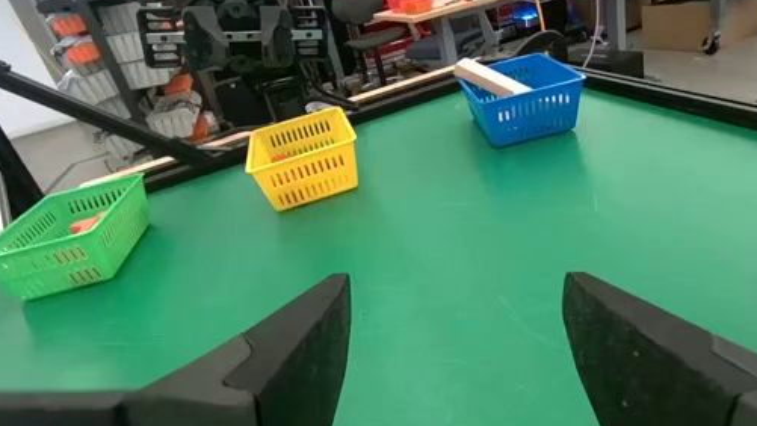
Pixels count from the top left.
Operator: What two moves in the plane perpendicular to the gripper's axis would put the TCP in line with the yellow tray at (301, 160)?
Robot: 11.5 cm left; 6.7 cm down.
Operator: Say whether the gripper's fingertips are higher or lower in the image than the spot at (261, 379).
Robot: Higher.
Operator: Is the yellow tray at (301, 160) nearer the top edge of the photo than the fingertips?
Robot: Yes.
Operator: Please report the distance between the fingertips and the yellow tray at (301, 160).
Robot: 38.6 cm.
